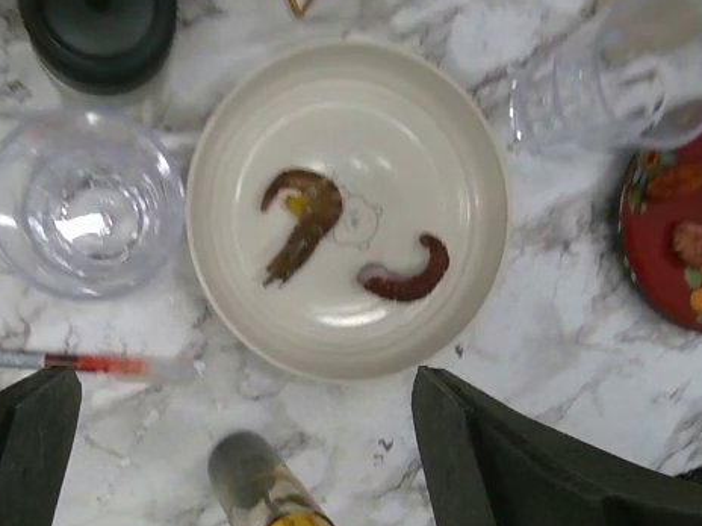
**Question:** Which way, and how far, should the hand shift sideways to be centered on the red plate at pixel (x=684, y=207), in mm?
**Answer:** Right: 299 mm

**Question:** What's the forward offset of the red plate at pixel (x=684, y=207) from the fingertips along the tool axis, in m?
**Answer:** 0.238 m

